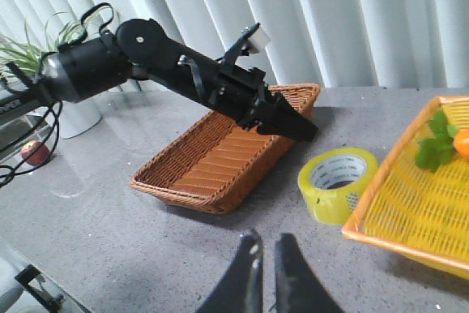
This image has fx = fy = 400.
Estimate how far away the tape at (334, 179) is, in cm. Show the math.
Actual span ≈ 11.5 cm
Edges: (312, 215), (351, 147)
Span in pixels = √((351 − 312)² + (215 − 147)²) = 78 px
Distance = focal length × actual span / span in pixels = 400 × 11.5 / 78 = 59.0 cm
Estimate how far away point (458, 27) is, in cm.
67.0
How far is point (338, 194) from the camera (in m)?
0.502
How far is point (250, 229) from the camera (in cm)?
58.7
